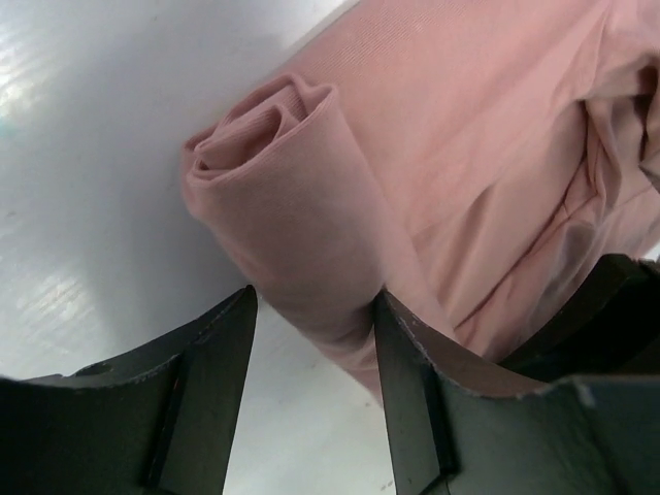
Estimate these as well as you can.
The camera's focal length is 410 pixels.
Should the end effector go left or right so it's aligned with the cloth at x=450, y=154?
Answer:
right
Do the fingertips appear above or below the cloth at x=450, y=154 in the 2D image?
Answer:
below
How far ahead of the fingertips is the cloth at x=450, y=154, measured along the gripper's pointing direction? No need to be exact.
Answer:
5 cm
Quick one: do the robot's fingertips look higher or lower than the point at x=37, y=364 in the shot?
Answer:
higher
